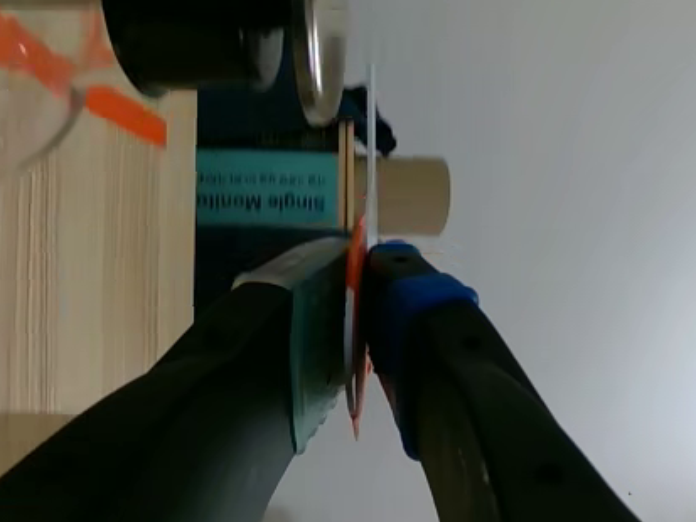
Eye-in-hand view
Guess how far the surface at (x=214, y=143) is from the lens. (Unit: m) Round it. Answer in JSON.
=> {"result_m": 0.60}
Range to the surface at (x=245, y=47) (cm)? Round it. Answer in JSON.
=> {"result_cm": 13}
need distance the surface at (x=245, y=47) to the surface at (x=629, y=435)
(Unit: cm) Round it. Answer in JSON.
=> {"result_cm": 174}
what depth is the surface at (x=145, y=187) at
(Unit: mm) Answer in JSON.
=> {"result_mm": 452}
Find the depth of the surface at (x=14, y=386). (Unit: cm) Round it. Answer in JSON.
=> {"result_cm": 32}
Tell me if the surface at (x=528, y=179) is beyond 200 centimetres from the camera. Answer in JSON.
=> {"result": false}
